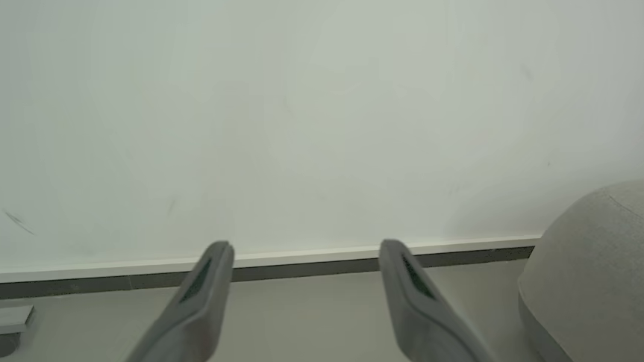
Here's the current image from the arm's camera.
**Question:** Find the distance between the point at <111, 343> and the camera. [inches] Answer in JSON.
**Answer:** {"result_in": 23.0}

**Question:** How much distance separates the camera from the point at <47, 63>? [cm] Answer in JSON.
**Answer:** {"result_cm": 49.7}

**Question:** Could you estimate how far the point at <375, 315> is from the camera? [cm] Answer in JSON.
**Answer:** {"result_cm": 70.9}

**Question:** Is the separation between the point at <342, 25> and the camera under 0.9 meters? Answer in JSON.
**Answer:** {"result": true}

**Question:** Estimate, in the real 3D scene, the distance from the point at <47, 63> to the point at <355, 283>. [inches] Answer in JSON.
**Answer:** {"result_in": 26.3}

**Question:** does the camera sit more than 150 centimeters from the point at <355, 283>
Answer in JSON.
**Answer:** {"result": false}

